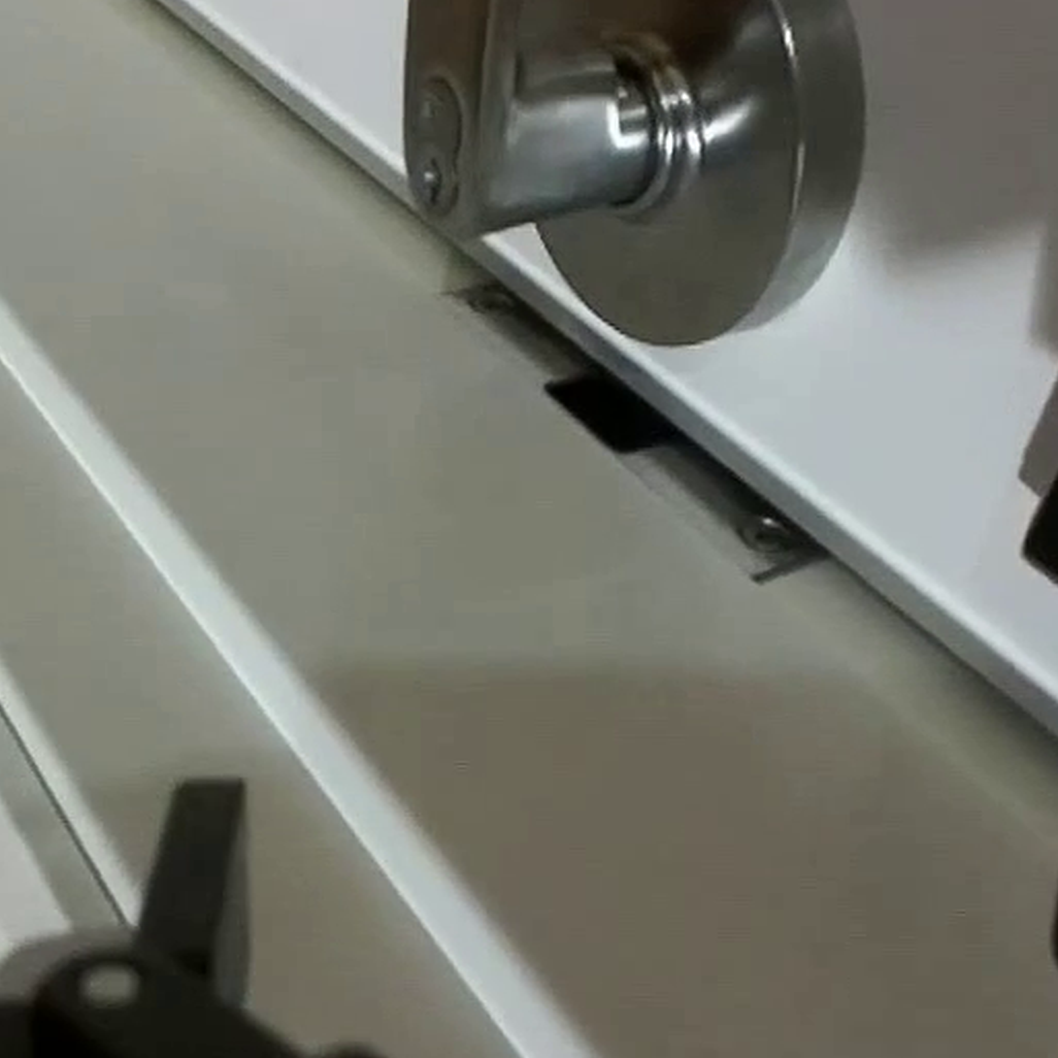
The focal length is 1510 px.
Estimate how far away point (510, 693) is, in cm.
27.1
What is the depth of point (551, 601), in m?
0.293
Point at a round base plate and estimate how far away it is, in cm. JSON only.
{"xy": [689, 267], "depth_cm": 30.7}
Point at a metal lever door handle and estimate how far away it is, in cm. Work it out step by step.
Position in the image: (634, 102)
Edge pixels: (405, 131), (863, 131)
Size in the image = 863 - 405 = 458 px
Physical size: about 8.4 cm
Distance from the camera = focal length * physical size / size in the image = 1510 * 8.4 / 458 = 27.7 cm
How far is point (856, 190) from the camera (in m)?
0.283
